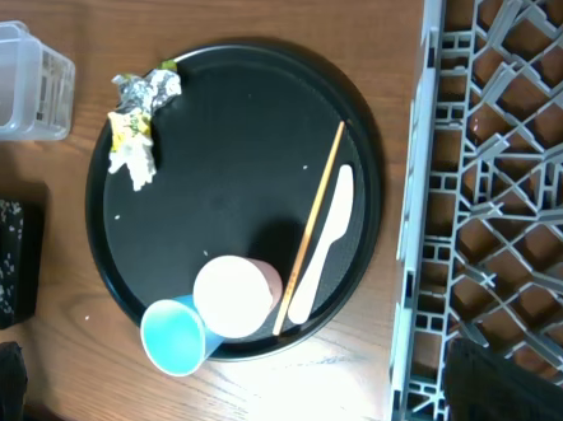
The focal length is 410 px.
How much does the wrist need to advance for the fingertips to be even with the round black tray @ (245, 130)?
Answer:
40.6 cm
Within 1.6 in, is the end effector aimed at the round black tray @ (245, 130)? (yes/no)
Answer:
Yes
